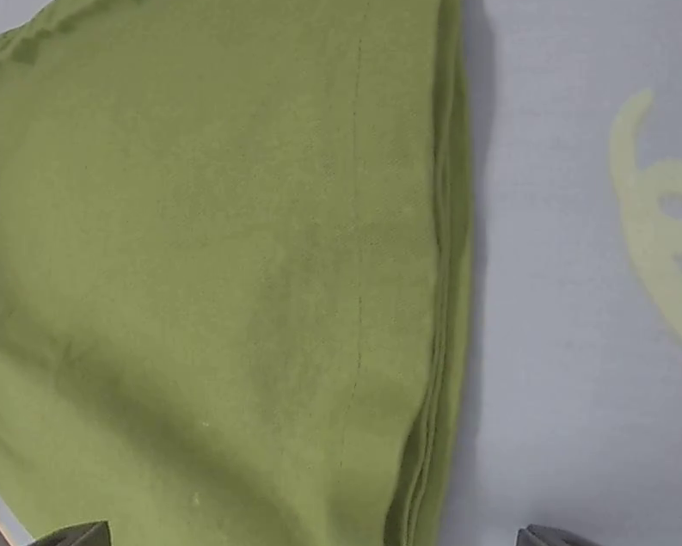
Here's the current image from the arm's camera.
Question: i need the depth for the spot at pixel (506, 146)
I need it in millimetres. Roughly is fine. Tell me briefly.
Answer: Its depth is about 99 mm.

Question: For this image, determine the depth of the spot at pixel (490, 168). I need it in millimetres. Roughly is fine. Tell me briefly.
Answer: It's 101 mm away.

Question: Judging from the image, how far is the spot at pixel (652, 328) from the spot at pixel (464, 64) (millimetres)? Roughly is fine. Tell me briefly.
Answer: Just about 75 mm.

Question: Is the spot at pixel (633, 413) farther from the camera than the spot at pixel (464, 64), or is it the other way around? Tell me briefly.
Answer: It would be the spot at pixel (464, 64).

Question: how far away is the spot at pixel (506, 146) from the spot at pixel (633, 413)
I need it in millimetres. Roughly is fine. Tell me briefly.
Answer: Approximately 64 mm.

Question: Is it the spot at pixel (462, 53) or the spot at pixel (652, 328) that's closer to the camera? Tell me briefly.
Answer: The spot at pixel (652, 328) sits closer.

